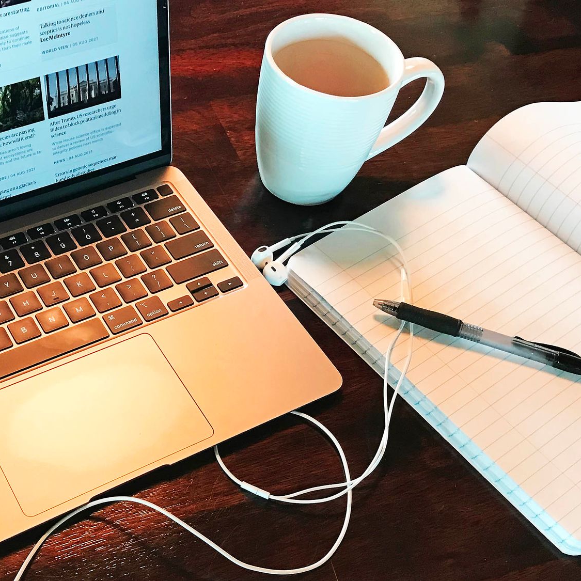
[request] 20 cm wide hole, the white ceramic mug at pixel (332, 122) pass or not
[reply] yep
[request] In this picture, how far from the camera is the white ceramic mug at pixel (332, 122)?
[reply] Roughly 69.7 cm from the viewpoint.
